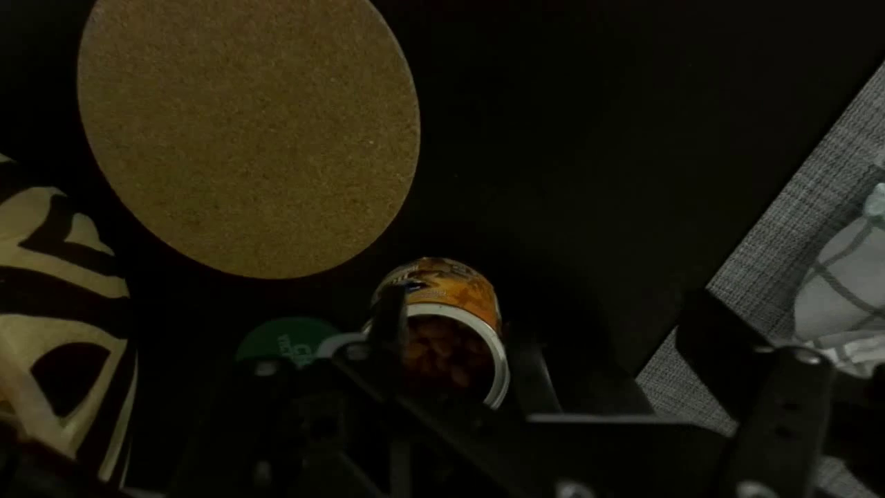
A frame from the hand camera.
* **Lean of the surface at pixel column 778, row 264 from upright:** 89 deg
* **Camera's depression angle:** 68 deg
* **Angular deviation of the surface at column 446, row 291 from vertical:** 0 deg
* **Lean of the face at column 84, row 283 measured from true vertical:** 25 deg
